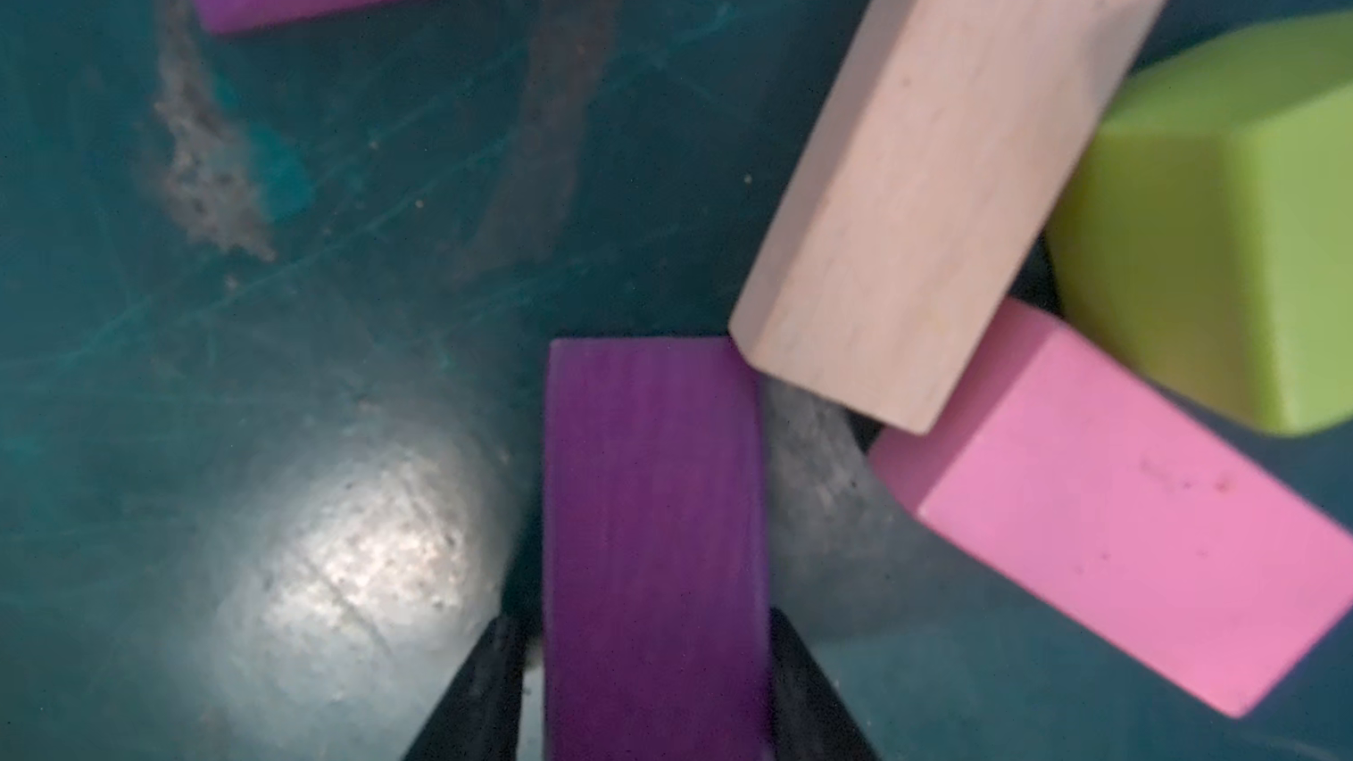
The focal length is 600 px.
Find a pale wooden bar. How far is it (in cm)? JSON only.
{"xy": [972, 88], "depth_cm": 6.3}
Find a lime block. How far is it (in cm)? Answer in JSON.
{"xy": [1289, 227], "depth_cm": 5.3}
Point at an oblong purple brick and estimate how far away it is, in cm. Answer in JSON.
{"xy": [659, 513], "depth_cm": 8.1}
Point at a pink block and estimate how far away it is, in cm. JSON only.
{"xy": [1111, 513], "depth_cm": 7.6}
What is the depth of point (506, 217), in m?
0.079
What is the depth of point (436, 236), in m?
0.080
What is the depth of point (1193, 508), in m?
0.076
